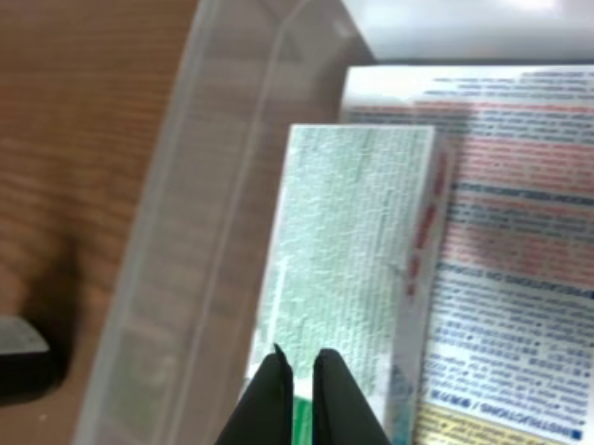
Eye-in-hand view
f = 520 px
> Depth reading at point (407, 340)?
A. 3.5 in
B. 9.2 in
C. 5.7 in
C. 5.7 in
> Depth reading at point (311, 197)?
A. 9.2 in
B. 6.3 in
B. 6.3 in
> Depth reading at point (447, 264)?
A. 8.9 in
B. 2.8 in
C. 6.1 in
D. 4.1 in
C. 6.1 in
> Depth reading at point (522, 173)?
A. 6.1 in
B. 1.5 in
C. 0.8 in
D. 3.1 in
A. 6.1 in
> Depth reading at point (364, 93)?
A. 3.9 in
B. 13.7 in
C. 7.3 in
C. 7.3 in
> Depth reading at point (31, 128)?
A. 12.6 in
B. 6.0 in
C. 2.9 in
A. 12.6 in
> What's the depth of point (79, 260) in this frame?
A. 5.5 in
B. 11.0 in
B. 11.0 in
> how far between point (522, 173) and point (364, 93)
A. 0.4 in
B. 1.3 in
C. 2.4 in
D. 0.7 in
C. 2.4 in
